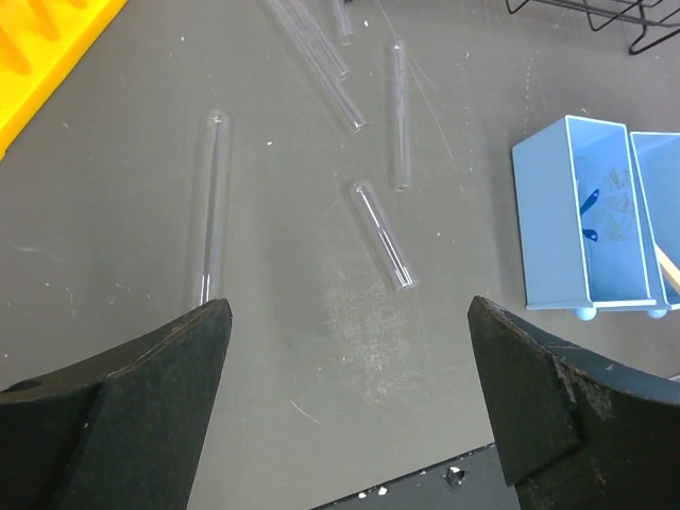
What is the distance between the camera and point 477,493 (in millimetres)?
350

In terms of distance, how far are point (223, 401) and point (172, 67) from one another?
0.258m

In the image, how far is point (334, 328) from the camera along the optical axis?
0.334 m

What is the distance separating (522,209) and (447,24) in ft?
0.673

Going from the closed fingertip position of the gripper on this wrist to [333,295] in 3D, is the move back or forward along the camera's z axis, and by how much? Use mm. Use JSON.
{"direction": "forward", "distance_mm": 189}

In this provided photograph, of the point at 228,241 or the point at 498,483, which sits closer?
the point at 228,241

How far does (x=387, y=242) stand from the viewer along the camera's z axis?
36.2 cm

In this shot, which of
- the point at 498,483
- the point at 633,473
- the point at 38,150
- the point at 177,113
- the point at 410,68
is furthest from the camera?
the point at 410,68

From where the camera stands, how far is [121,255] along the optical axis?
29.0cm

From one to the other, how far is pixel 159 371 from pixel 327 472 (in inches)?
10.26

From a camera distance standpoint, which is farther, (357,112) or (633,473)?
(357,112)

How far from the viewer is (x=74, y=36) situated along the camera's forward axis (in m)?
0.288

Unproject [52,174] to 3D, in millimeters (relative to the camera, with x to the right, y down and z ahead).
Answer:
(-202, -56, 283)

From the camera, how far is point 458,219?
1.282 feet

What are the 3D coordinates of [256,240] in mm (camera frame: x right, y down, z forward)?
(-69, -12, 324)

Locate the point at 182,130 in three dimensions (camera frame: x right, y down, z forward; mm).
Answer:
(-126, -97, 317)

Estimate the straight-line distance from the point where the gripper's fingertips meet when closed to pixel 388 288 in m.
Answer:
0.209

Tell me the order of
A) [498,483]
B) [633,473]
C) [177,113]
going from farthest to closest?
[498,483] > [177,113] > [633,473]

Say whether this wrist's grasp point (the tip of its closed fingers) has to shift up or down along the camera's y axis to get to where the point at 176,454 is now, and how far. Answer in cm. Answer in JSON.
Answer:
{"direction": "down", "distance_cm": 3.1}

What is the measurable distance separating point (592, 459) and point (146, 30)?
38.2 centimetres

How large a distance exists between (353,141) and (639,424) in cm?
33.2

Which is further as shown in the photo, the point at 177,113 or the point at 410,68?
the point at 410,68

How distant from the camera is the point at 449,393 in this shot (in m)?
0.360

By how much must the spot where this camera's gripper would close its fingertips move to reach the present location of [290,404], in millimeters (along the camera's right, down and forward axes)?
(-43, 93, 164)

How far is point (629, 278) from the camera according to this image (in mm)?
373

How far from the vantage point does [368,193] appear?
363 millimetres

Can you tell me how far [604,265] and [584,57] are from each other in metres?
0.263
